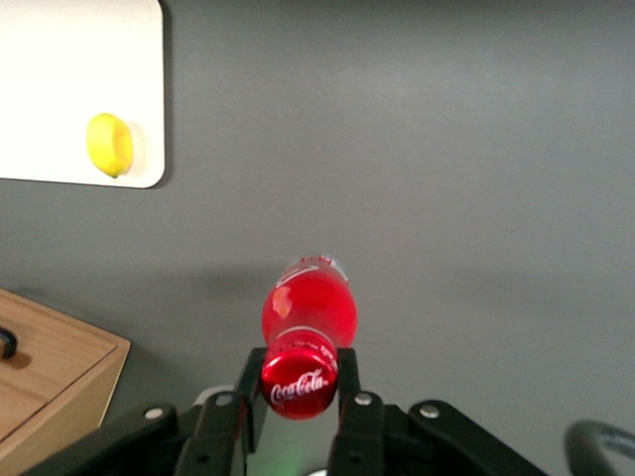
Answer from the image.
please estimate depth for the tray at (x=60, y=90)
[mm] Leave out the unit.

527

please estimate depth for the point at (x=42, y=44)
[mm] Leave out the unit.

515

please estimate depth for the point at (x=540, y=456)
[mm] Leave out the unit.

644

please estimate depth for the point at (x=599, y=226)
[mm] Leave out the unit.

560

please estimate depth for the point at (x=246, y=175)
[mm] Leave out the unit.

548

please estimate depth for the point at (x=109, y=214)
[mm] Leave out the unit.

562

